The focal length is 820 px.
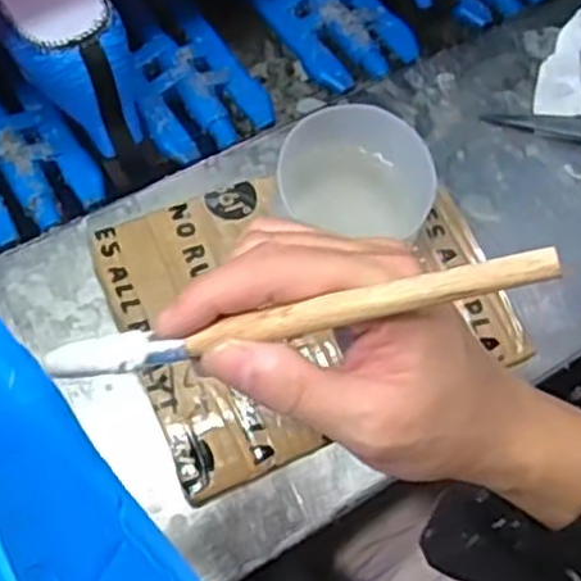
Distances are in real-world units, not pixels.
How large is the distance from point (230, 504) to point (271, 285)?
0.229m

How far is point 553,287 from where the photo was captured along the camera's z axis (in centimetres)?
54.6

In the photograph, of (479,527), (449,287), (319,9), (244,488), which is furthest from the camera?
(319,9)

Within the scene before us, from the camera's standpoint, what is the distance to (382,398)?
278mm

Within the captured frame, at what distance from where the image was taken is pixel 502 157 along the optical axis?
1.951 feet

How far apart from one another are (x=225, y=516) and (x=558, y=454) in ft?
0.692

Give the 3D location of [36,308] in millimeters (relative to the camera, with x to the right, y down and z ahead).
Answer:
(-154, 11, 493)

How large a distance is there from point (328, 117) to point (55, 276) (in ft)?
0.638

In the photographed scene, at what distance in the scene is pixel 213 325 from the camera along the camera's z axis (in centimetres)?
28.1

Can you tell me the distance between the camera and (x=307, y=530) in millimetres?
468

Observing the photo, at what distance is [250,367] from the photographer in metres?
0.275

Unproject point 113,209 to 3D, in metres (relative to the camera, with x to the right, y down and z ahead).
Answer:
(-0.116, -0.053, 0.532)

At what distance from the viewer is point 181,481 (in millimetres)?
461

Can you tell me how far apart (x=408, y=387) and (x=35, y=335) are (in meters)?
0.282

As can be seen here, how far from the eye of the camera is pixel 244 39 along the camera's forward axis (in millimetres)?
760

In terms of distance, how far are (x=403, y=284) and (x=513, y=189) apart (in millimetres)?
345

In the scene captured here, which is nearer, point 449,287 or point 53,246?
point 449,287

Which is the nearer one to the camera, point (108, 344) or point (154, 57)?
point (108, 344)

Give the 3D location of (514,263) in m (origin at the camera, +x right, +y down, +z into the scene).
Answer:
(0.067, -0.008, 0.249)

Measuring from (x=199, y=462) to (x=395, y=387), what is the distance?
21.1 cm

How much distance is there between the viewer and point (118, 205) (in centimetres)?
53.4

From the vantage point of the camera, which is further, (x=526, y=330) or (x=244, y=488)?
(x=526, y=330)

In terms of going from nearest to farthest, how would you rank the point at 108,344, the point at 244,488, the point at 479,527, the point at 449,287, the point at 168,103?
the point at 449,287 < the point at 108,344 < the point at 479,527 < the point at 244,488 < the point at 168,103
